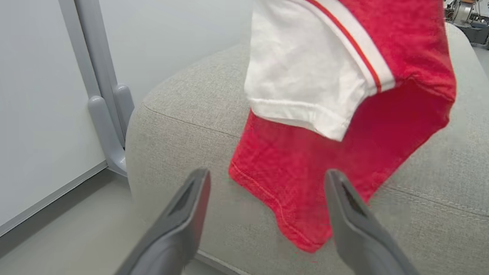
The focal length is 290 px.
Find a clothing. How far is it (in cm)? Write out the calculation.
Location: (349, 86)
Edge pixels: (246, 93), (448, 114)
Size in the image = √((448 − 246)² + (114 − 93)²) = 203 px
Real size ≈ 17.1 cm
Distance = focal length × real size ÷ size in the image = 290 × 17.1 ÷ 203 = 24.4 cm
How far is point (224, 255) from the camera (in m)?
0.422
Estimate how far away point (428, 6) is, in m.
0.208
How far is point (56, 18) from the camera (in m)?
0.496
